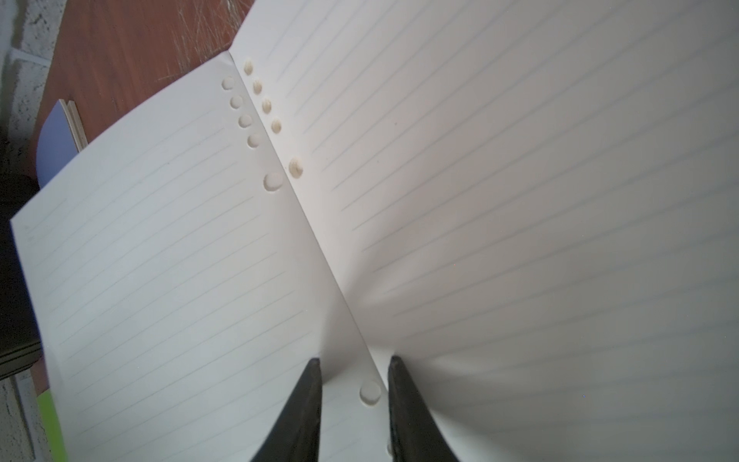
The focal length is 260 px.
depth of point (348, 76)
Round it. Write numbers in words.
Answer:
nine centimetres
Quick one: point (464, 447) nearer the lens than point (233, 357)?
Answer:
yes
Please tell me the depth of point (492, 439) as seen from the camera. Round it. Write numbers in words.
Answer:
eight centimetres
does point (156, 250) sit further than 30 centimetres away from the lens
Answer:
no
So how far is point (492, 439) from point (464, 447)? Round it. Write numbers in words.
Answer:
one centimetre
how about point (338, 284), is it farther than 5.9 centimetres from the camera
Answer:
yes
